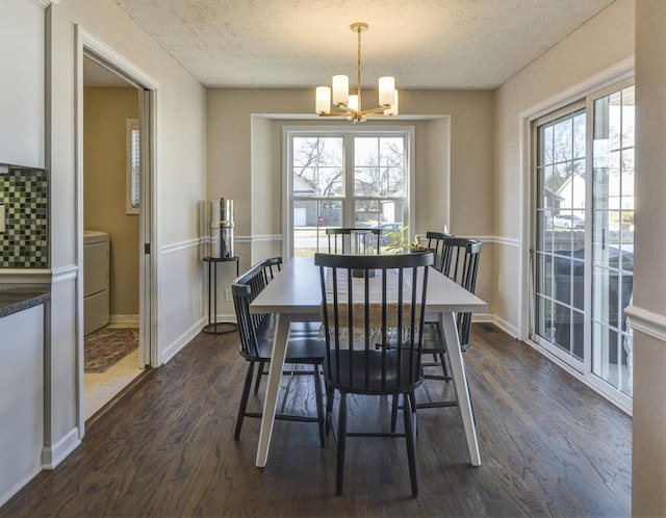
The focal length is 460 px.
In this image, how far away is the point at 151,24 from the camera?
3.12m

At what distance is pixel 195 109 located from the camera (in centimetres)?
432

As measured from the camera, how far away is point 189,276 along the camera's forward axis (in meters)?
4.21

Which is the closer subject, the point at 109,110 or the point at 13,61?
the point at 13,61

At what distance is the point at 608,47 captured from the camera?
2.80 metres

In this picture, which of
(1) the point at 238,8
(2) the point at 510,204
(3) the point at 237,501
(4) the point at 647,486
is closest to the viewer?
(4) the point at 647,486

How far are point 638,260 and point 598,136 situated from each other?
77.9 inches

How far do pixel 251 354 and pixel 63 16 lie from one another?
6.08 ft

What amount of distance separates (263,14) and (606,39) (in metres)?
2.16

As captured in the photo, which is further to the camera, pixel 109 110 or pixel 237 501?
pixel 109 110

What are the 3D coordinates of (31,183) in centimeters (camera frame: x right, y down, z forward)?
(-136, -34, 206)

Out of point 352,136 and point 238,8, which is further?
point 352,136

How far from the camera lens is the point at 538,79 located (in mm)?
3740

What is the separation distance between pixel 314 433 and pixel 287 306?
2.80 feet

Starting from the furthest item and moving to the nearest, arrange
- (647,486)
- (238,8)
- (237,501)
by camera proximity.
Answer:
1. (238,8)
2. (237,501)
3. (647,486)

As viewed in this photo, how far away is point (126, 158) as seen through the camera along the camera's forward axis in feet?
15.5

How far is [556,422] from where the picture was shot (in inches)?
97.0

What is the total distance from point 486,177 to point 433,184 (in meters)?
0.57

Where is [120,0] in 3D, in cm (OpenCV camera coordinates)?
(-129, -156, 276)

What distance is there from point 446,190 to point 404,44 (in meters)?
1.78

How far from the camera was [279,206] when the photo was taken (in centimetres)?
516

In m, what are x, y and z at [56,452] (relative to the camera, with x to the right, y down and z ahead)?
(-1.26, 0.89, 2.08)

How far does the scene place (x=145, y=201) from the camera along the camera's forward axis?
3.38 m
